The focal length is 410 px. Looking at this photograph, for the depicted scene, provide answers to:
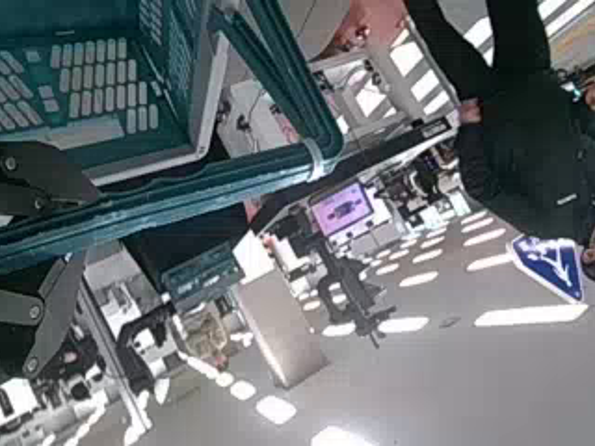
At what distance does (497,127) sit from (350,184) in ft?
2.475

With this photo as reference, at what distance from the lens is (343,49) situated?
8.045ft

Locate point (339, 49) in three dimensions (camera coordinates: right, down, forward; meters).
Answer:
(0.247, -1.042, 2.441)

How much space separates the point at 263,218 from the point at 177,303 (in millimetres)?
725

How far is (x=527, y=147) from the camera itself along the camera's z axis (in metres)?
1.781

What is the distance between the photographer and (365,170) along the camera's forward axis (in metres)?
2.226

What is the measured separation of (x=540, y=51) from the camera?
182.9 centimetres

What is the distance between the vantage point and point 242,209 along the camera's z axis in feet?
8.577

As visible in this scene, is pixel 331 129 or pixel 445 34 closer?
pixel 331 129

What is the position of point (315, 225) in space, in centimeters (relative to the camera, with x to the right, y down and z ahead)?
(9.5, 1.6, 227.1)

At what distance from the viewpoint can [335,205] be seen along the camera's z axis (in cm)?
222.3

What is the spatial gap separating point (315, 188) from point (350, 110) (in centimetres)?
99.9

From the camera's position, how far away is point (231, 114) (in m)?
2.231

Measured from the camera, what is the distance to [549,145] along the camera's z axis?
5.768 ft

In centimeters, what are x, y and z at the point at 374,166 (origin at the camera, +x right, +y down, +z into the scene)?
(42.3, -31.4, 227.1)

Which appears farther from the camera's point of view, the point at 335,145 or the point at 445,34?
the point at 445,34

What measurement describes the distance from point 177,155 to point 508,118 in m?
1.850

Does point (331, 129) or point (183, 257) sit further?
point (183, 257)

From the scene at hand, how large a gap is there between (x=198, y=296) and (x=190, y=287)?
0.087 metres

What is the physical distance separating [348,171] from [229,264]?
93.0 centimetres

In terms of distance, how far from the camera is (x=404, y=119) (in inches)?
96.71
